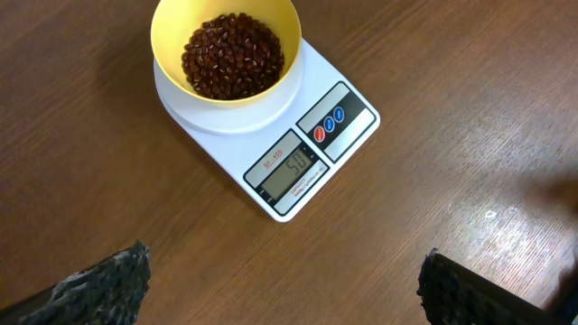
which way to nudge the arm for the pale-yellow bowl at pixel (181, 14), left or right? left
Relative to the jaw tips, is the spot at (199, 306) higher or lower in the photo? lower
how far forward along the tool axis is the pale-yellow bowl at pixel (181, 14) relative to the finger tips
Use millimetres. 215
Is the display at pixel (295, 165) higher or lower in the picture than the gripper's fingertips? higher
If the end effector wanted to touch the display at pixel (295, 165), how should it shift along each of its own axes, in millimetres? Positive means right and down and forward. (+6, +56, +186)
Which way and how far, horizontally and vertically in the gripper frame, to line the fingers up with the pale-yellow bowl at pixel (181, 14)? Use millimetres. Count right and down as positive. (-94, -77)
